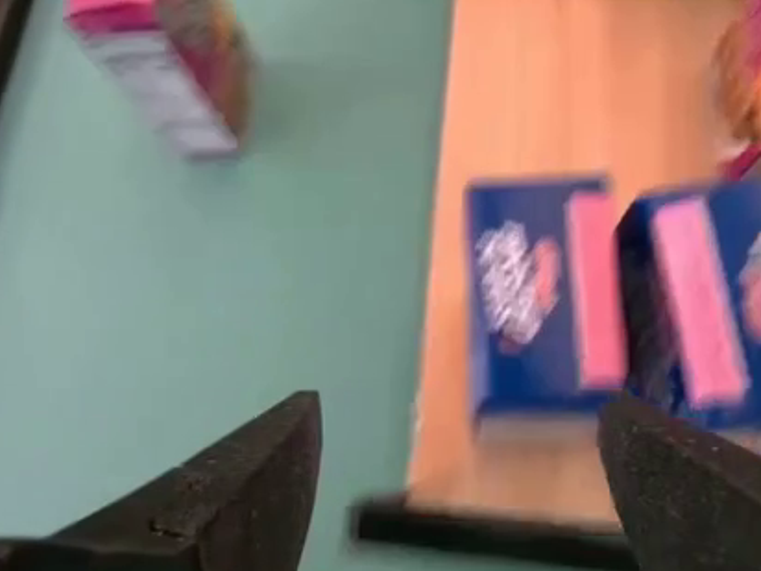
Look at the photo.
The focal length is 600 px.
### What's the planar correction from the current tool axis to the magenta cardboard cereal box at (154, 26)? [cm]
left 12.8 centimetres, up 8.6 centimetres

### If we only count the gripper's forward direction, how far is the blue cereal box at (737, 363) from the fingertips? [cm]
4.8 centimetres

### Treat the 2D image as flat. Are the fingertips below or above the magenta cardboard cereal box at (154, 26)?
below

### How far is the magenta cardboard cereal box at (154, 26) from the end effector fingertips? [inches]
10.1 inches

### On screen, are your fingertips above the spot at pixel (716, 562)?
yes

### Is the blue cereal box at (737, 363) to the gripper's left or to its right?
right

